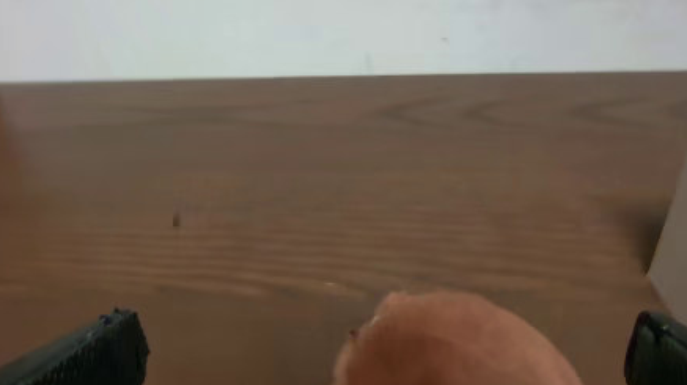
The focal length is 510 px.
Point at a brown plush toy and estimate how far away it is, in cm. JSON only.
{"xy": [448, 371], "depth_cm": 19.0}
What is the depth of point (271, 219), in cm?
39.6
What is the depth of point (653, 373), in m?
0.09
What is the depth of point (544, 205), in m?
0.40
